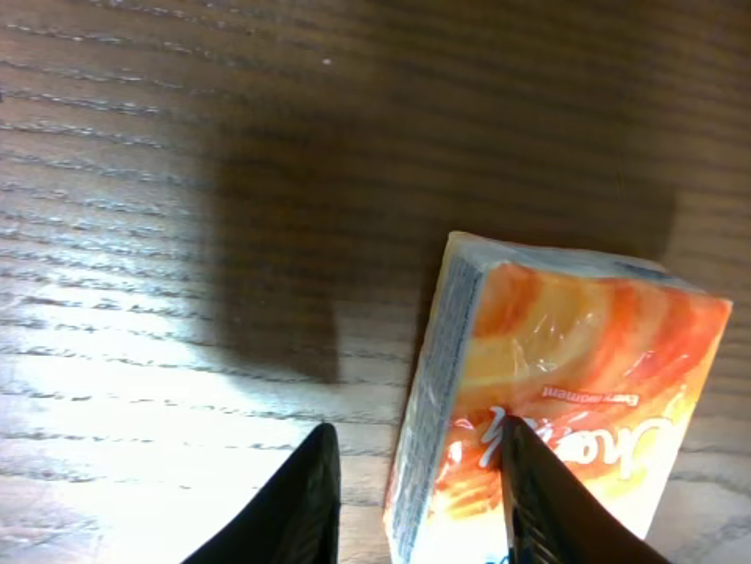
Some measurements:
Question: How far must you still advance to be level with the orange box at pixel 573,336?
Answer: 1.1 cm

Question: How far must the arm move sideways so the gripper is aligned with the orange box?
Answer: 3.1 cm right

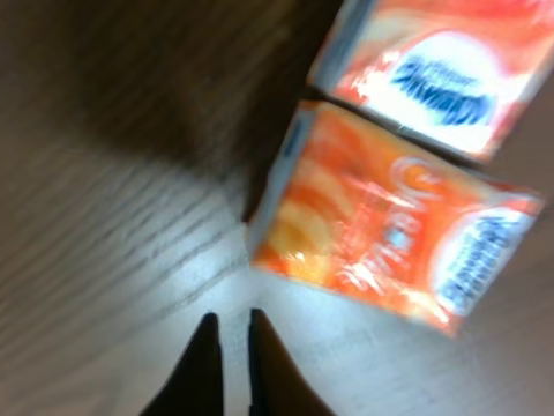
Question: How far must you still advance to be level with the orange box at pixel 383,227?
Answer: 2.7 cm

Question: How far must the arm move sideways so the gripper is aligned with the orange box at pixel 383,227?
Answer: 4.6 cm right

